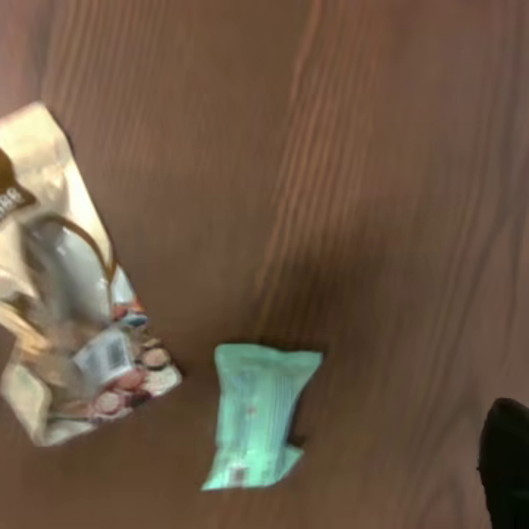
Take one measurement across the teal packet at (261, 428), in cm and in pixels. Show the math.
True size: about 10.7 cm
Opposite edges: (256, 487), (268, 348)
Size in pixels = sqrt((268 - 256)^2 + (487 - 348)^2) = 140 px
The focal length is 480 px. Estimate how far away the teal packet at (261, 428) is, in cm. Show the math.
Depth = focal length * true size / size in pixels = 480 * 10.7 / 140 = 36.7 cm
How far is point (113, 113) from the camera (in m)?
0.352
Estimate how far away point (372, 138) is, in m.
0.417
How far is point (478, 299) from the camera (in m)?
0.467
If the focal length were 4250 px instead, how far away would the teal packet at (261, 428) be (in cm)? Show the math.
Depth = focal length * true size / size in pixels = 4250 * 10.7 / 140 = 324.8 cm
